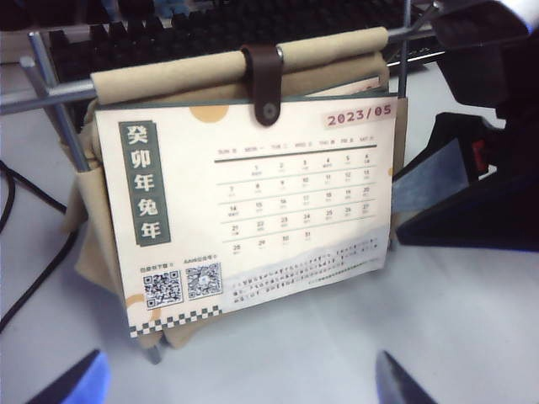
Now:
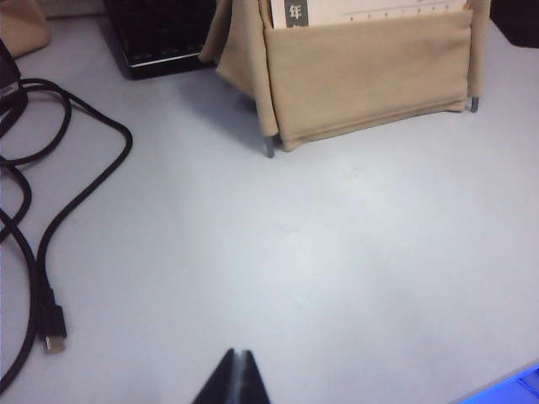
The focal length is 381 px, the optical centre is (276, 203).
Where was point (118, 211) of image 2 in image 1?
[60, 313]
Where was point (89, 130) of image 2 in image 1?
[33, 212]
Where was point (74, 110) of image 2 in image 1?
[18, 187]
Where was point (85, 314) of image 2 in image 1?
out of view
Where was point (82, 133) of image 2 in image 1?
[26, 216]
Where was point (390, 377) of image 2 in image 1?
out of view
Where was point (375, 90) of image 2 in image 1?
hidden
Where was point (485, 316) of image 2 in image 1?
out of view
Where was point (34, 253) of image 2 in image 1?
out of view
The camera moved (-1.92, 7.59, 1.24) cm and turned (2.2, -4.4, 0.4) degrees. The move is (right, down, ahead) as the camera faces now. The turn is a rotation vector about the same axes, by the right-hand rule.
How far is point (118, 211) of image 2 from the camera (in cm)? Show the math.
Match in image 1: (60, 313)
Lens distortion: small
With the camera's turn undone = (60, 313) rotated by (-2.2, 4.4, -0.4) degrees = (96, 326)
Disparity in y = 326 - 211 = 115 px
Pixels from centre = 326 - 203 = 123 px
Depth = (focal length * move down - pixels from centre * move ahead) / disparity = (381 * 7.59 - 123 * 1.24) / 115 = (2891.79 - 152.52) / 115 = 2739.27 / 115 = 23.8 cm
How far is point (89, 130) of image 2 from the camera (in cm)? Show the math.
Match in image 1: (33, 212)
Lens distortion: small
With the camera's turn undone = (33, 212) rotated by (-2.2, 4.4, -0.4) degrees = (72, 227)
Disparity in y = 227 - 130 = 97 px
Pixels from centre = 227 - 203 = 24 px
Depth = (focal length * move down - pixels from centre * move ahead) / disparity = (381 * 7.59 - 24 * 1.24) / 97 = (2891.79 - 29.76) / 97 = 2862.03 / 97 = 29.5 cm
